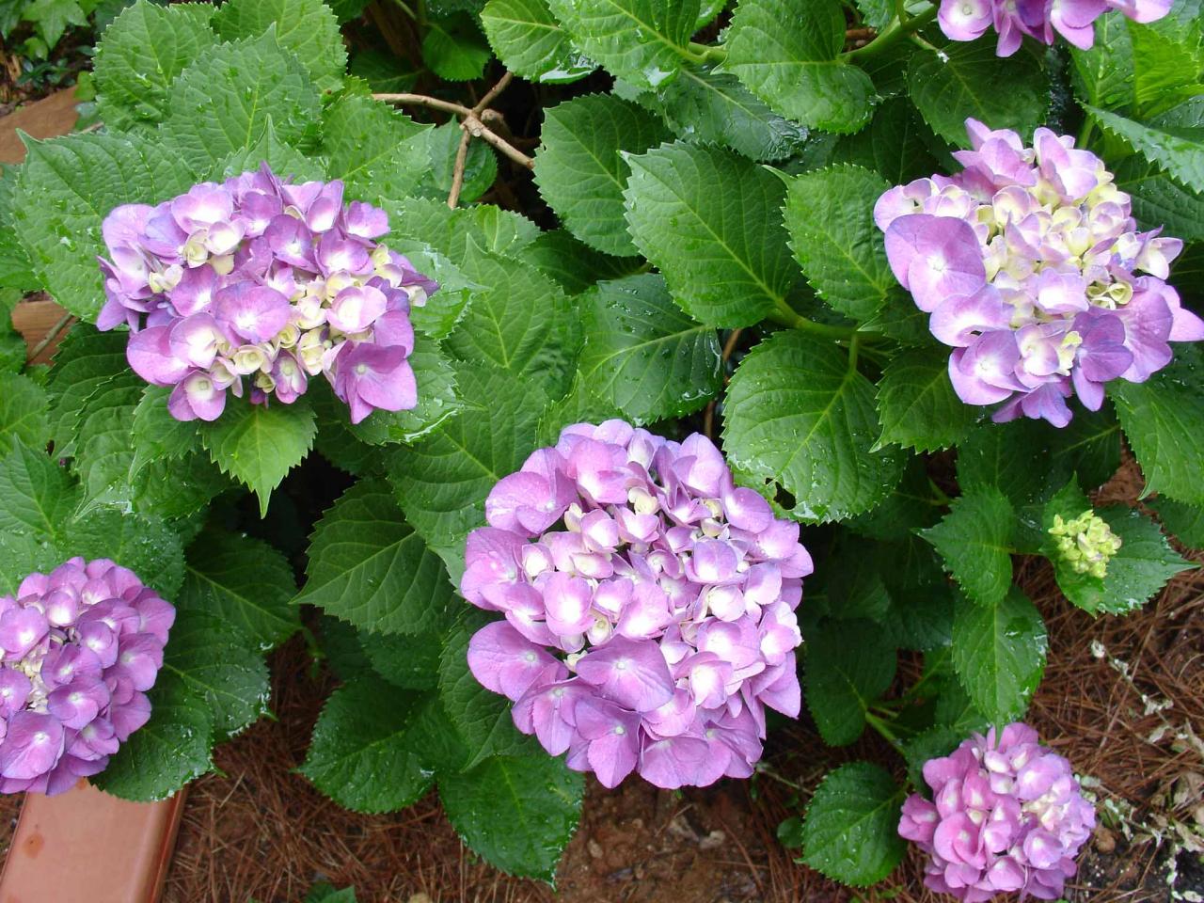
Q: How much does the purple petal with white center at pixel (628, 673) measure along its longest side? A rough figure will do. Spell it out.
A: thirty-six millimetres
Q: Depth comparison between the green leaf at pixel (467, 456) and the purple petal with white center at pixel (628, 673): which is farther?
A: the green leaf
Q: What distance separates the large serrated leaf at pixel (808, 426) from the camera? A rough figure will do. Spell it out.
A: five hundred eighty-eight millimetres
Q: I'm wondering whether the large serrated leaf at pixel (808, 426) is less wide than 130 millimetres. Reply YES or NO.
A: YES
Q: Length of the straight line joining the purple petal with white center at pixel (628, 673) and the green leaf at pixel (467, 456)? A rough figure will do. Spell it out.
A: one hundred forty-four millimetres
